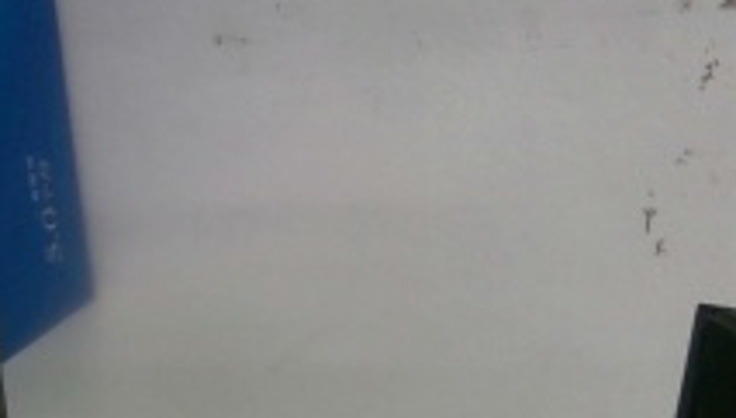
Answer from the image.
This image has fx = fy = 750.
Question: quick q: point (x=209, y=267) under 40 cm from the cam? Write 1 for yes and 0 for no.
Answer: 1

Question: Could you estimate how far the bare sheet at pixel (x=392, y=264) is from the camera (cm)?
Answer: Roughly 24.8 cm.

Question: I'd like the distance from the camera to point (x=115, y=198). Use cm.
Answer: I'd estimate 24.3 cm.

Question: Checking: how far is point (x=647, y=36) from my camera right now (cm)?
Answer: Its depth is about 23.8 cm.

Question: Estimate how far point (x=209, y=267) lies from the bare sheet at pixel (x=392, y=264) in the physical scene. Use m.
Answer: They're about 0.061 m apart.

